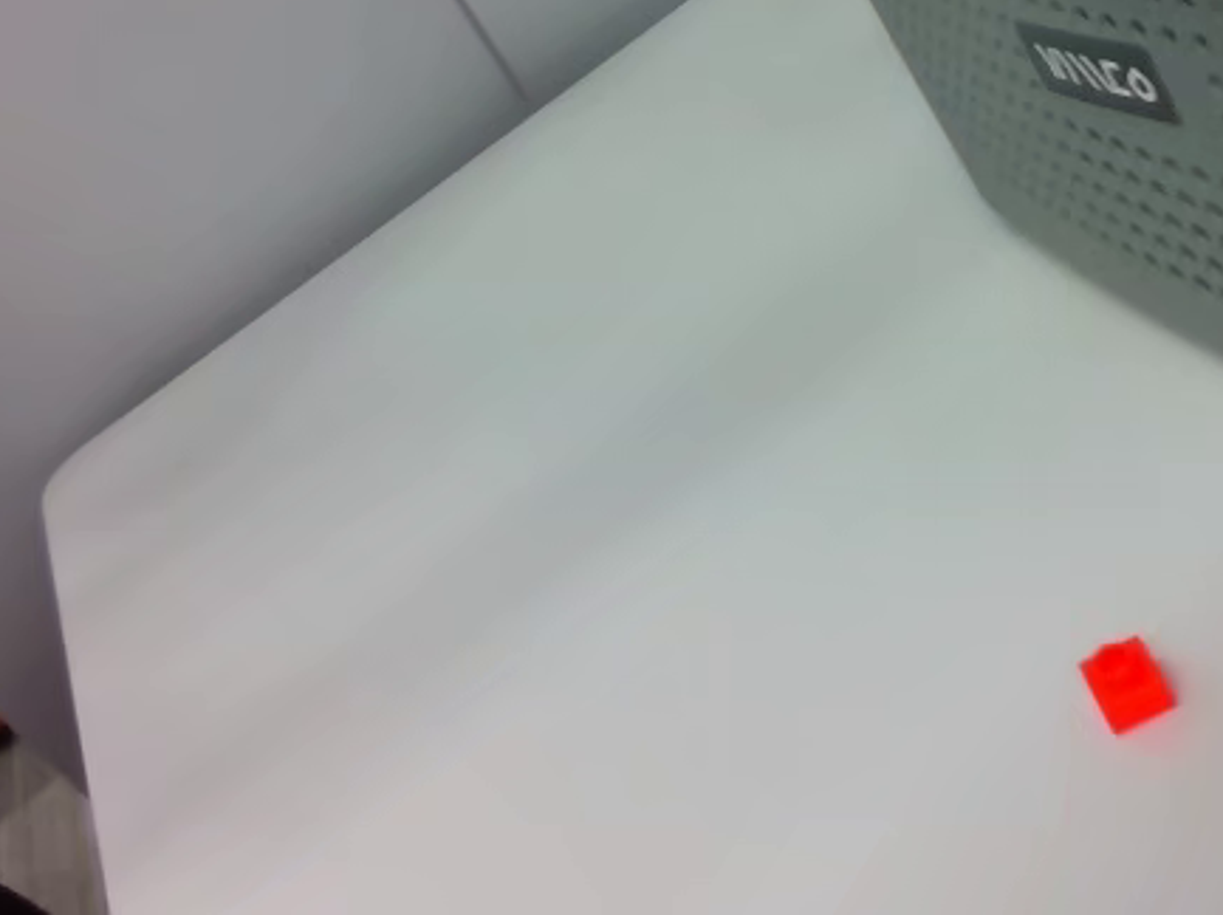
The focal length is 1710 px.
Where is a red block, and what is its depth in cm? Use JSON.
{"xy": [1122, 684], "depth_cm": 38.9}
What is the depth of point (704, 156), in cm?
73.0
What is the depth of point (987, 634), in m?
0.434
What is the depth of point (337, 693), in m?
0.562
